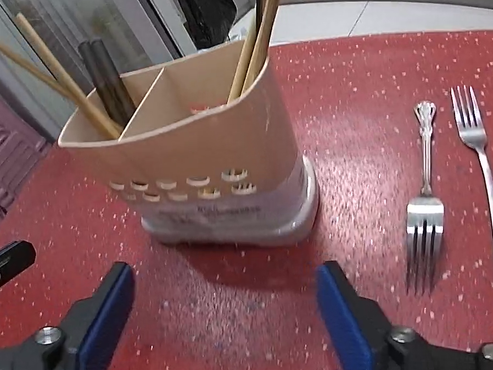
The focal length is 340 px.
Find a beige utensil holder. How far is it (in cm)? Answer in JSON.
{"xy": [206, 170], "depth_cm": 19.8}
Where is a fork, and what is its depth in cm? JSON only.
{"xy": [423, 210], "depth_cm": 19.3}
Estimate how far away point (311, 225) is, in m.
0.242
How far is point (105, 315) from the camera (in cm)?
8.3
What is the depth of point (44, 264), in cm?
35.6
